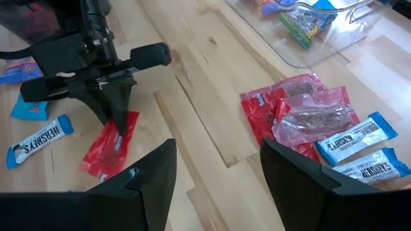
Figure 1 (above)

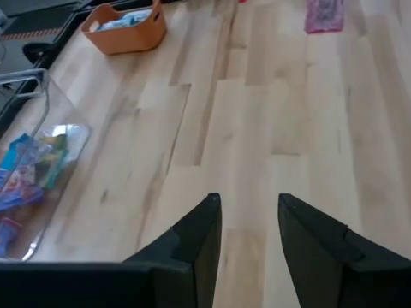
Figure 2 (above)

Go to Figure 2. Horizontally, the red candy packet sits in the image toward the right.
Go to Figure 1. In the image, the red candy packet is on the left.
